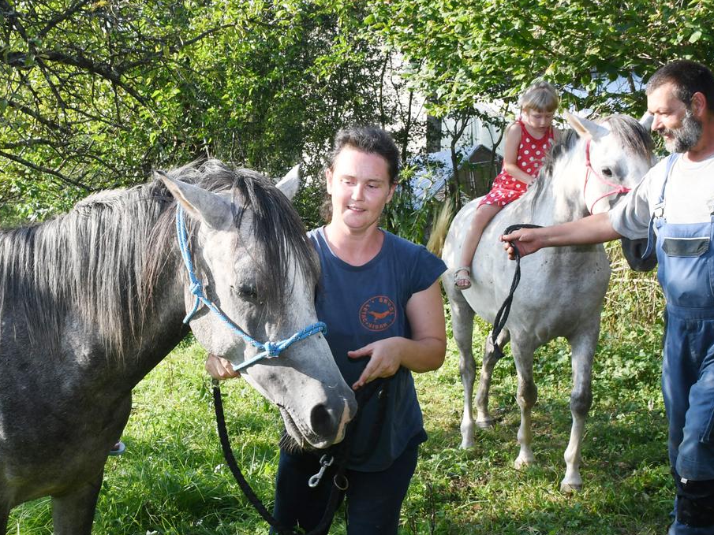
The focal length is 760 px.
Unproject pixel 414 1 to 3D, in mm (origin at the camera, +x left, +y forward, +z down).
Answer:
(-565, 8156, -2737)

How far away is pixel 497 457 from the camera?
206 inches

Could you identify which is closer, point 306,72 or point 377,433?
point 377,433

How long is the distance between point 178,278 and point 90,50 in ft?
16.3

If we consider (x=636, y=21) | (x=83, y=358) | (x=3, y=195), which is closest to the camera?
(x=83, y=358)

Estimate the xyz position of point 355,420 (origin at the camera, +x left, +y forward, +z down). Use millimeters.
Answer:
(9, 2489, 502)

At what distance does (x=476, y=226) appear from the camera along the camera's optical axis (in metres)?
5.64

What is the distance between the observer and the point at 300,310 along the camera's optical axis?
2.01 m

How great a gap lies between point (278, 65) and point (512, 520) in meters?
9.30

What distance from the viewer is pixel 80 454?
7.67 feet

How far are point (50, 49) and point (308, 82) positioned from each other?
23.1 ft

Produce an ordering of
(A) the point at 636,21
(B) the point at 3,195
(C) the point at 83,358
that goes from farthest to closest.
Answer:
(B) the point at 3,195
(A) the point at 636,21
(C) the point at 83,358

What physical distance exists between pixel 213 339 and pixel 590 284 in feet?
11.2

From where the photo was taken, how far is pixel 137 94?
6495mm

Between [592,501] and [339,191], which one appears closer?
[339,191]

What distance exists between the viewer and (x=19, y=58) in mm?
5170

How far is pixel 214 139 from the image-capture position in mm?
10917

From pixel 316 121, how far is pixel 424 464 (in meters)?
8.69

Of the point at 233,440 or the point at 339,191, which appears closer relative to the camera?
the point at 339,191

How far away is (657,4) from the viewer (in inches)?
242

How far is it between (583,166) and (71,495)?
11.4ft

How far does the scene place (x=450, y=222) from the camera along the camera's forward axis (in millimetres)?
7284

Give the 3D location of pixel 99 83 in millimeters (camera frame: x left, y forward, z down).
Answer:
(2572, 7430, -1833)
